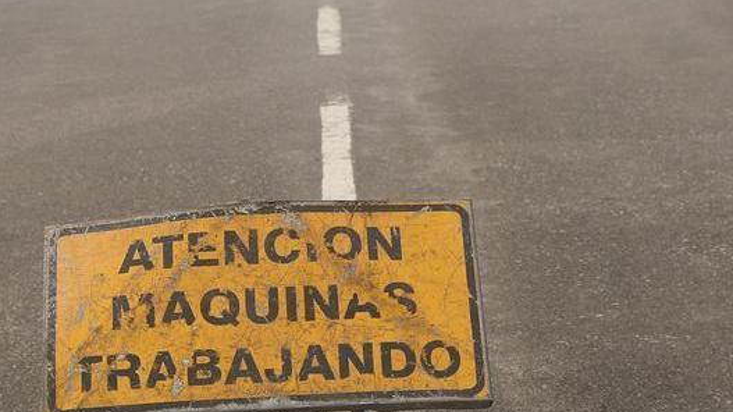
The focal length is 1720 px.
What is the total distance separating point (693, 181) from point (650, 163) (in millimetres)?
446

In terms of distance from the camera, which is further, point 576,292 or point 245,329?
point 576,292

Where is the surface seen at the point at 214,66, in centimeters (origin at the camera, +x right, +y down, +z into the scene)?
(-112, -103, 1274)

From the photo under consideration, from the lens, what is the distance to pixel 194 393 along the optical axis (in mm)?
5048

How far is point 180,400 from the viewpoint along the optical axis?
5039mm

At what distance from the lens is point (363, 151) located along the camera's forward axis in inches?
383

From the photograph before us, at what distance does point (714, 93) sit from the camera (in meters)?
11.1

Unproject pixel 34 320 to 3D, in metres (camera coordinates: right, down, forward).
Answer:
(-1.42, 0.49, 7.37)

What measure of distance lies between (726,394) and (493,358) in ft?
3.10

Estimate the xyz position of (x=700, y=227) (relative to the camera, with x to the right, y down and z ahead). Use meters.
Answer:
(1.60, 0.10, 8.24)

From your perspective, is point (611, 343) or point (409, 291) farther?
point (611, 343)

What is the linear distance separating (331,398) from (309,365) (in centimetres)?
12

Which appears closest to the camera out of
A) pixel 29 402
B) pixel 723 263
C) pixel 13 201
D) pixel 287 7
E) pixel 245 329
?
pixel 245 329

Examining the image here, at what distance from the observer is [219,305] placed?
5.12 meters

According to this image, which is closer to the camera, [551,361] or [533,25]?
[551,361]

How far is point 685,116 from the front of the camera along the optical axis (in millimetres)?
10555

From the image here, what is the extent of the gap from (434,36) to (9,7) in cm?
498

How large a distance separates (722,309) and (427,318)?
2350 mm

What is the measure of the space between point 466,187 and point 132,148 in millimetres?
2281

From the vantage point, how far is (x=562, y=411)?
19.8 ft

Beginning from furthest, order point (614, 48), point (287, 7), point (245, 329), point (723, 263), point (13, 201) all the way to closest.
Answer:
point (287, 7)
point (614, 48)
point (13, 201)
point (723, 263)
point (245, 329)

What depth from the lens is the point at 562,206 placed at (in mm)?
8679

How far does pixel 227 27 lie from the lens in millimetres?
14314
